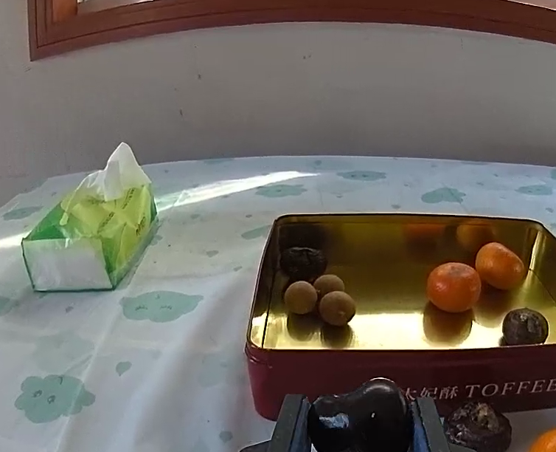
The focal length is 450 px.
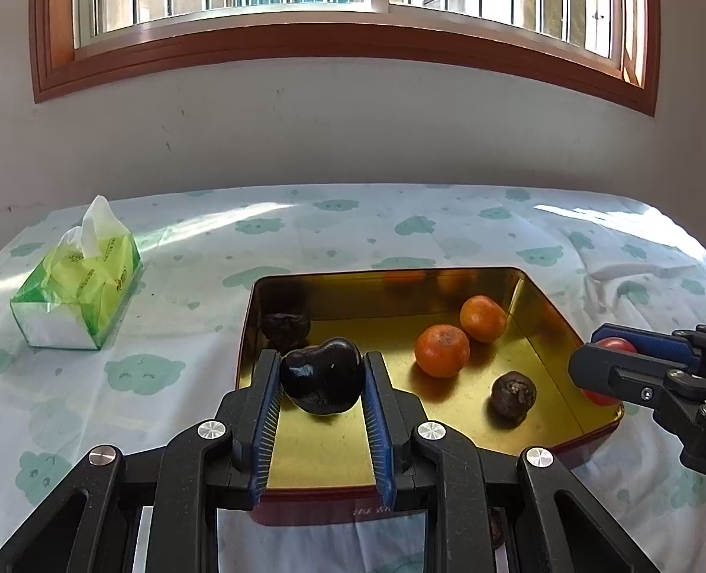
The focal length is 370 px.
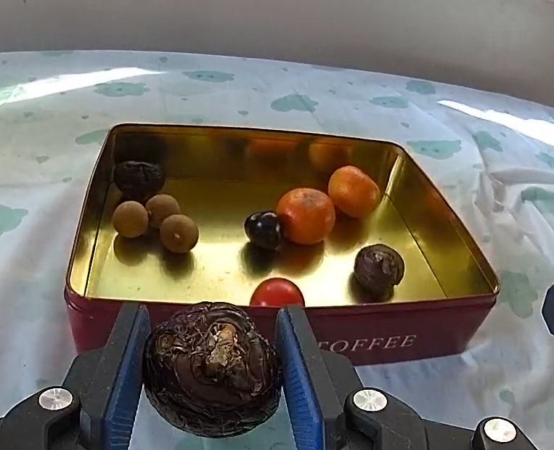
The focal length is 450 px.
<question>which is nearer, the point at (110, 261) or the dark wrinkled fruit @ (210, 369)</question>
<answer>dark wrinkled fruit @ (210, 369)</answer>
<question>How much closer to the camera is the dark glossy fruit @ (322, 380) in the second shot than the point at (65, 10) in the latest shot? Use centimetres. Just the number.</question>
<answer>52.0</answer>
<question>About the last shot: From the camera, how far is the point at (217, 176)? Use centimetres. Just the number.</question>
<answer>35.5</answer>
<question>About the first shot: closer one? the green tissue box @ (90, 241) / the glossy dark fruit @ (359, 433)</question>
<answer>glossy dark fruit</answer>
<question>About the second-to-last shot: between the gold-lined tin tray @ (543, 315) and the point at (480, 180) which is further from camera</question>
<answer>point at (480, 180)</answer>
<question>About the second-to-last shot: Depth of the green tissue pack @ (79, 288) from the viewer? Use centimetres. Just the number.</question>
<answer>24.7</answer>
